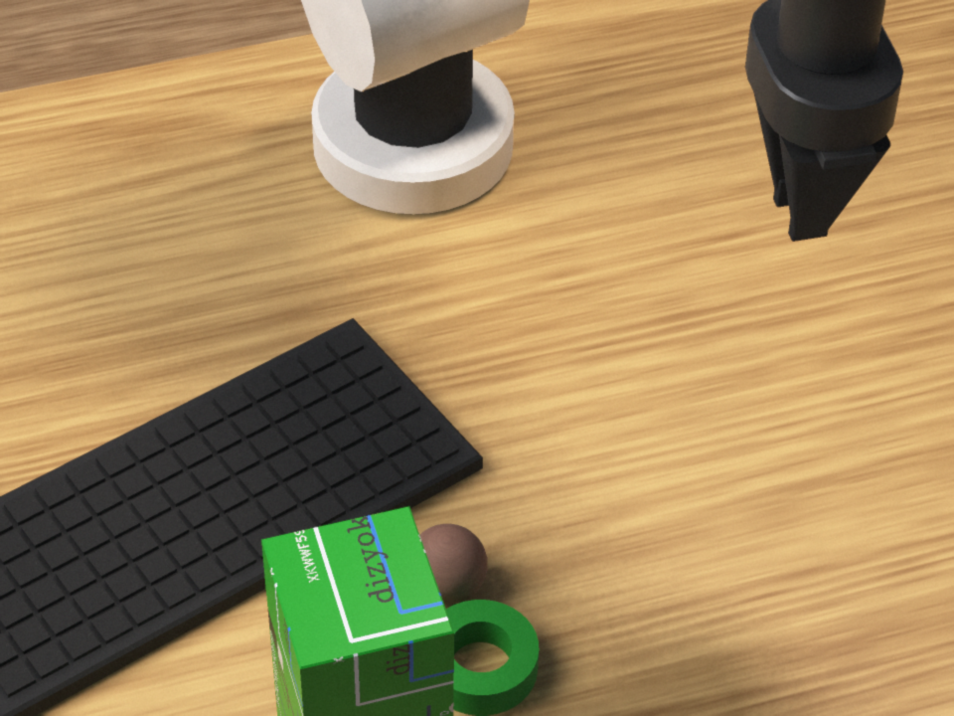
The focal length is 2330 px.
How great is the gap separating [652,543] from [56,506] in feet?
1.069

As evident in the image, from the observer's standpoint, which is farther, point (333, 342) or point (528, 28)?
point (528, 28)

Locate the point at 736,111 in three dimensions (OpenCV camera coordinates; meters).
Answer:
(0.169, -0.160, 1.511)

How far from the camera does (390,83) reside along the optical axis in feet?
4.581

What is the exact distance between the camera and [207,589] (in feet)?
4.043

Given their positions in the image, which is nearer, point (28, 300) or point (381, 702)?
point (381, 702)

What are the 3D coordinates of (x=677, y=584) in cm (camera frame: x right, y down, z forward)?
(10.8, 12.2, 125.6)

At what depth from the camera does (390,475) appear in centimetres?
128.2

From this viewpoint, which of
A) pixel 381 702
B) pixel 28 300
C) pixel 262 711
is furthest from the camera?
pixel 28 300

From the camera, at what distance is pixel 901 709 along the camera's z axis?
47.43 inches

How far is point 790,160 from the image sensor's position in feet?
3.329

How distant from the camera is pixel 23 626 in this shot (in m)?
1.211

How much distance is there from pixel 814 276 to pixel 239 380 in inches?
13.98

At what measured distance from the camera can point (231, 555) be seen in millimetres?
1244

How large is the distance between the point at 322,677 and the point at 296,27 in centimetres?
177.9

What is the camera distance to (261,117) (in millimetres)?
1501

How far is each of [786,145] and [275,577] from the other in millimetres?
292

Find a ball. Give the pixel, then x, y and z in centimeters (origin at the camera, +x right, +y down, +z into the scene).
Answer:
(455, 561), at (-1.1, 10.6, 121.6)
